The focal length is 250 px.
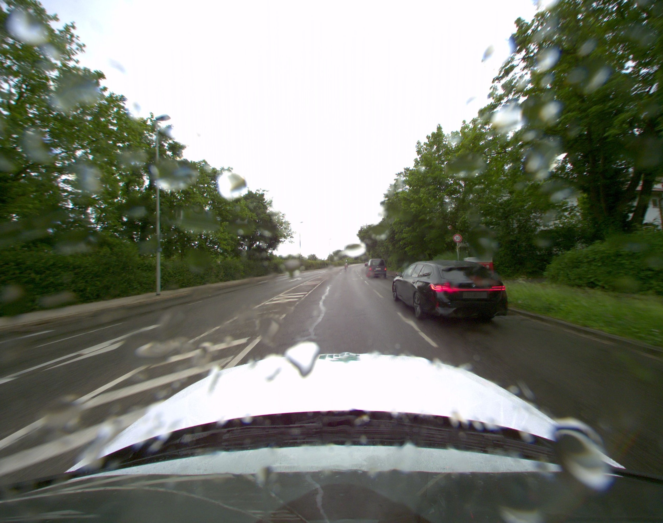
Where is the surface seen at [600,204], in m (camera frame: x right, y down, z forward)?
(12.71, -2.62, 11.93)

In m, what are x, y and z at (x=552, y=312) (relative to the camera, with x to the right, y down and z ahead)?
(5.22, 1.24, 5.98)

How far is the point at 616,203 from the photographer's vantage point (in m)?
11.1

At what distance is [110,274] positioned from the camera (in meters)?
12.4

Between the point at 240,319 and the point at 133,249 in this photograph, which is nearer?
the point at 240,319

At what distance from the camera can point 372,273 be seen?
2423cm

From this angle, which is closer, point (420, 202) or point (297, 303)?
point (297, 303)

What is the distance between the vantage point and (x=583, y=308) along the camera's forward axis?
538cm

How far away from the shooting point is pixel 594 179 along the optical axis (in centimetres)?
1066

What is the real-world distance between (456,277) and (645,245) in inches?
272

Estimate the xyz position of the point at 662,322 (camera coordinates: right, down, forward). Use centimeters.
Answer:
(545, 103, 414)

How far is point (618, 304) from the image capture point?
5041mm

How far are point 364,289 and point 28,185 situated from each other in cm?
1553

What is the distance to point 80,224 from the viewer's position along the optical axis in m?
12.4

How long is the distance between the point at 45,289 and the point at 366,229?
46970 mm

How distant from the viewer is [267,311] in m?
7.10

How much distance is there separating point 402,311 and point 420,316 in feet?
2.60

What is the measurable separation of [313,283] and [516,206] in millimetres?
14059

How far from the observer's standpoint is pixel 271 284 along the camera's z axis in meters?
17.0

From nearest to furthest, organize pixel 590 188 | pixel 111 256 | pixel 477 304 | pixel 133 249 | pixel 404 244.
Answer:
pixel 477 304, pixel 590 188, pixel 111 256, pixel 133 249, pixel 404 244

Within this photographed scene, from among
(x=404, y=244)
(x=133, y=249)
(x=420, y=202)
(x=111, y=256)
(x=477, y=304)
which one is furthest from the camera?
(x=404, y=244)

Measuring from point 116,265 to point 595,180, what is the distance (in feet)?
74.3
